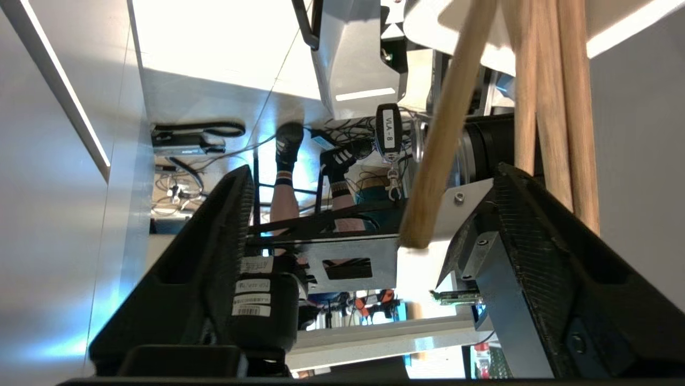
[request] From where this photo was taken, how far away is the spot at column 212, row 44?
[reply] 92.9 cm
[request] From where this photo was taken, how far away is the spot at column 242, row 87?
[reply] 112.3 cm
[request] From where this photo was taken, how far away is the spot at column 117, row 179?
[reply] 70.2 cm
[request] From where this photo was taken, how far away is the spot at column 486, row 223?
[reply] 33.7 cm
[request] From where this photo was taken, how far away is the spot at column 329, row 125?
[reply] 139.9 cm
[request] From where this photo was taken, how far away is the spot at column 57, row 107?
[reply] 37.1 cm
